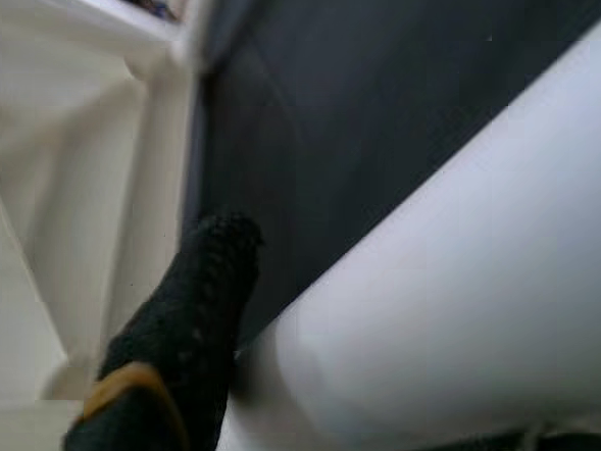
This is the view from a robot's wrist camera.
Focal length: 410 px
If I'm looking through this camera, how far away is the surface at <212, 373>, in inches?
Maybe 2.6 in.
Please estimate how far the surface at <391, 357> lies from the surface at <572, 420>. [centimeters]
Straight line: 2.9 cm.
